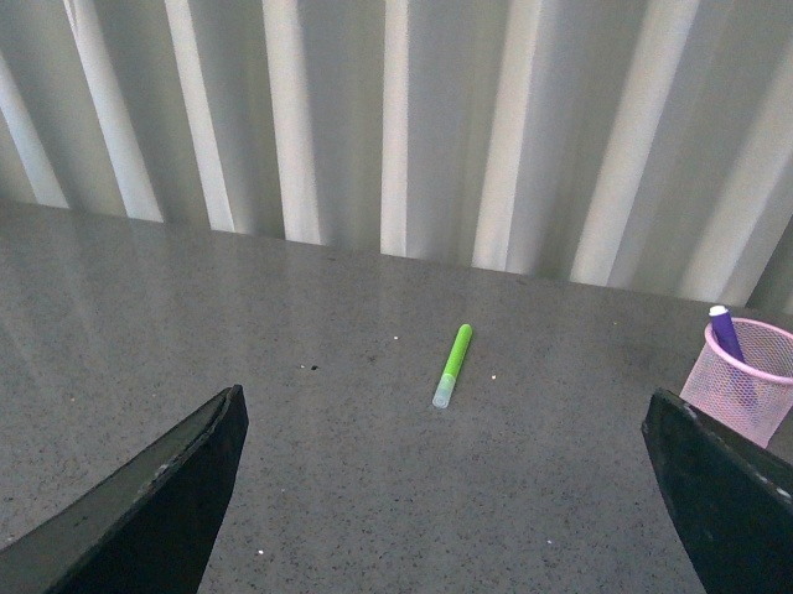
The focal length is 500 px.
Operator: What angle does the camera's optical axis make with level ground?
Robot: 31 deg
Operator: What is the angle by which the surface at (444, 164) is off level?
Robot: 88 deg
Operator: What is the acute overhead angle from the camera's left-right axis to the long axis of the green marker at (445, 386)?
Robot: 72 deg
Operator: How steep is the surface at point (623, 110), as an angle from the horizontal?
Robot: 87 deg
